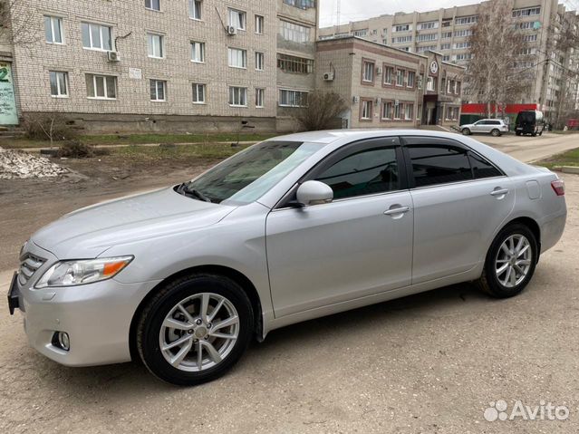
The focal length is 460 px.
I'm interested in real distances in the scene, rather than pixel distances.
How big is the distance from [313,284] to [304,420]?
0.93m

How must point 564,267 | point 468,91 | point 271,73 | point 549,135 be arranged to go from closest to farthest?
point 564,267
point 271,73
point 549,135
point 468,91

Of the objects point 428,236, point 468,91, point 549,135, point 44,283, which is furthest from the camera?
point 468,91

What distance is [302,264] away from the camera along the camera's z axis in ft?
10.2

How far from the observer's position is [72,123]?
24340 mm

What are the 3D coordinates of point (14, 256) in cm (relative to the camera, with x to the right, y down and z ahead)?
(-344, 50, 575)

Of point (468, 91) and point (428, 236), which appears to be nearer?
point (428, 236)

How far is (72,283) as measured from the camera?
2.56 m

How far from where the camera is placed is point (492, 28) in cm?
5123

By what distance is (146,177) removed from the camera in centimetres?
1333

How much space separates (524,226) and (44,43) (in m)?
25.7

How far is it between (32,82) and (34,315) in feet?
80.1

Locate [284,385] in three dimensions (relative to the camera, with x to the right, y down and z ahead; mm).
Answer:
(-28, 1062, 2896)

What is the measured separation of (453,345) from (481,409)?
0.77 m

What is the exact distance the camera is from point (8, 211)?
28.1 feet

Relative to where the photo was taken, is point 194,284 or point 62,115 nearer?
point 194,284

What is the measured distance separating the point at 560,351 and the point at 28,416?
3.47 m

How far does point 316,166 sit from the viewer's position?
10.9 feet

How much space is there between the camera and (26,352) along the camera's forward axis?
329 centimetres

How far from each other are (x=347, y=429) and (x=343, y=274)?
43.8 inches

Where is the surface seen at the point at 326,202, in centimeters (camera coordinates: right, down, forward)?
(26, -10, 323)

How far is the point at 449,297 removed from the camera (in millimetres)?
4338

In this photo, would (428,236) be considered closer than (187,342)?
No
